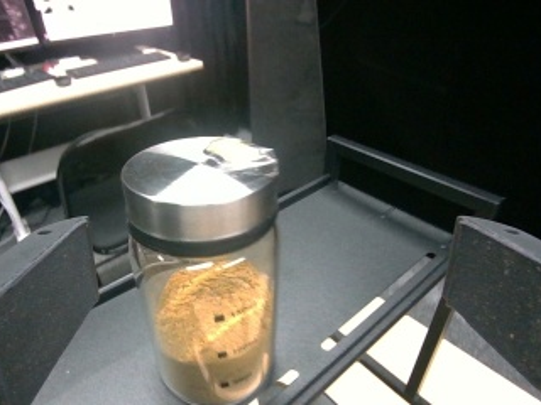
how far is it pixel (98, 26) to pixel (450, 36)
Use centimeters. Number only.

151

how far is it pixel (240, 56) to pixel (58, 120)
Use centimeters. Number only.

109

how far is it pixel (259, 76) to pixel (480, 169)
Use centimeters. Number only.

75

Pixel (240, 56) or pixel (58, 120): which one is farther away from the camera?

pixel (240, 56)

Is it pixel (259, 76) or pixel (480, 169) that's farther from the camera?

pixel (259, 76)

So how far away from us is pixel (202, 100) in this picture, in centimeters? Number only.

230

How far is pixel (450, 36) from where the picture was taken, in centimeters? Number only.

100

